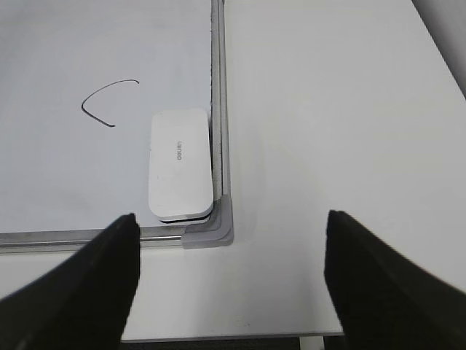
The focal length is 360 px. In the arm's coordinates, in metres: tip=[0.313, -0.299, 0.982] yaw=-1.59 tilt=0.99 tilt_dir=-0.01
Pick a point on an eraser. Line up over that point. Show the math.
Eraser: pixel (179, 162)
Going straight down, the gripper lands at: (230, 322)
Gap right in the image ~ -0.050 m
Gap up in the image ~ 0.148 m
Image right, in the arm's axes = (cos(yaw), sin(yaw)) = (cos(-1.59), sin(-1.59)) = (-0.019, -1.000)
Image up, in the arm's axes = (-sin(yaw), cos(yaw)) = (1.000, -0.019)
Move = gap right * image right + gap up * image up = -0.050 * (-0.019, -1.000) + 0.148 * (1.000, -0.019) = (0.149, 0.047) m
Target = tip + move = (0.313, -0.299) + (0.149, 0.047) = (0.462, -0.252) m
Length of the move = sqrt(0.149**2 + 0.047**2) = 0.156 m
Lined up already (within 0.02 m)? 0.156 >= 0.02, so no
